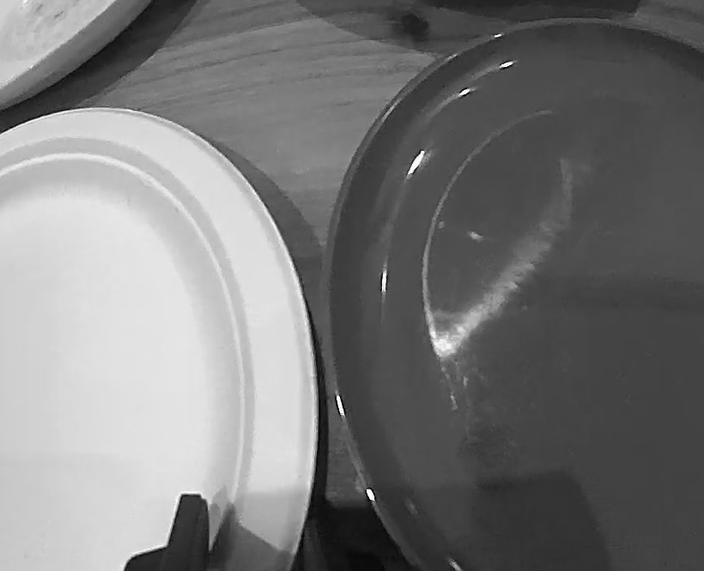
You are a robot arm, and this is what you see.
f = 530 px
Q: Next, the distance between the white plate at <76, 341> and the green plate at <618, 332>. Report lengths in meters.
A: Approximately 0.156 m.
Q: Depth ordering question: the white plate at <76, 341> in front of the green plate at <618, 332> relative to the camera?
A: no
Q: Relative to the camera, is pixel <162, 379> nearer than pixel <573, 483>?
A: no
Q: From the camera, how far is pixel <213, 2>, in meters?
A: 0.199 m.
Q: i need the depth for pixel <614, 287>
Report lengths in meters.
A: About 0.125 m from the camera.
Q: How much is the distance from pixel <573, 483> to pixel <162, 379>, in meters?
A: Approximately 0.111 m.
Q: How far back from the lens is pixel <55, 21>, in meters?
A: Roughly 0.211 m from the viewpoint.
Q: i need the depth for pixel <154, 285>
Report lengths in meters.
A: It's about 0.147 m away.
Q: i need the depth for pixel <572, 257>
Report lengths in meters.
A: Roughly 0.129 m from the viewpoint.
